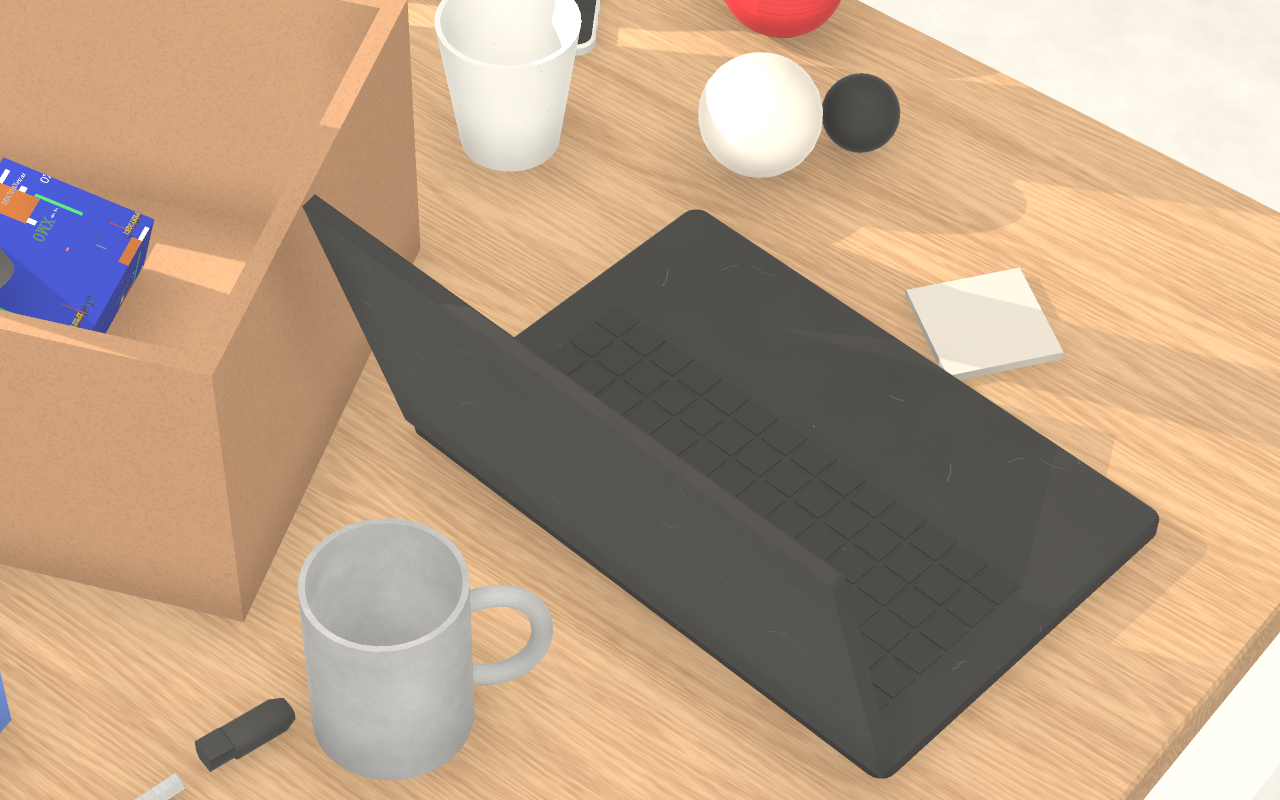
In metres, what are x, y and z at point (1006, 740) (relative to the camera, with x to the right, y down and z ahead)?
(0.167, 0.156, 1.371)

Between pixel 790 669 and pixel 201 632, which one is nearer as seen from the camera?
pixel 790 669

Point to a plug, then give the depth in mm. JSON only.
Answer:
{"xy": [245, 733], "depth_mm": 1350}

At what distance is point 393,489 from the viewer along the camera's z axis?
1467 millimetres

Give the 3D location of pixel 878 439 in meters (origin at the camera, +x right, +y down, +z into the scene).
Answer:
(0.117, 0.019, 1.478)

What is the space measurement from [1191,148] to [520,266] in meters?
1.513

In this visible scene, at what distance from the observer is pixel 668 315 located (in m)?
1.533

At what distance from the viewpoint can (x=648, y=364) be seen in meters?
1.509

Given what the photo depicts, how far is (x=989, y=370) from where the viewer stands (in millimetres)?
1523

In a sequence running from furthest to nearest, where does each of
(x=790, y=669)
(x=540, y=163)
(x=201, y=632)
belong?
1. (x=540, y=163)
2. (x=201, y=632)
3. (x=790, y=669)

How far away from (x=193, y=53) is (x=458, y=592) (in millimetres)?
344

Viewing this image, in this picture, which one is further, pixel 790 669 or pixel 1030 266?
pixel 1030 266

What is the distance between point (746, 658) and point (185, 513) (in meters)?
0.263

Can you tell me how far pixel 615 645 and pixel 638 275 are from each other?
0.232m

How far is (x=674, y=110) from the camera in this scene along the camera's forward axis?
65.17 inches

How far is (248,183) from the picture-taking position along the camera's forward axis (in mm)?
1564

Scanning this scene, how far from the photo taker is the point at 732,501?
121.2cm

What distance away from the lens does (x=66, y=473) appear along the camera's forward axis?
1.364 metres

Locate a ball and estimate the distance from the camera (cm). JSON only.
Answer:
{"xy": [760, 114], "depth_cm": 157.1}
